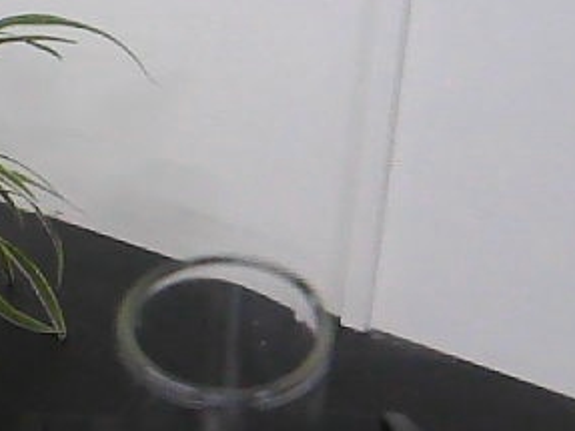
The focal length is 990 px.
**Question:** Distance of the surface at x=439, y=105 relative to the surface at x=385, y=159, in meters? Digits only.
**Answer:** 0.075

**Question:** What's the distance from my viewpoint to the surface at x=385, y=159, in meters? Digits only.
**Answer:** 0.933

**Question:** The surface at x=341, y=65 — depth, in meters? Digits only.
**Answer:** 0.928

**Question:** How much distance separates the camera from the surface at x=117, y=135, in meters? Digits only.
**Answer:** 1.091

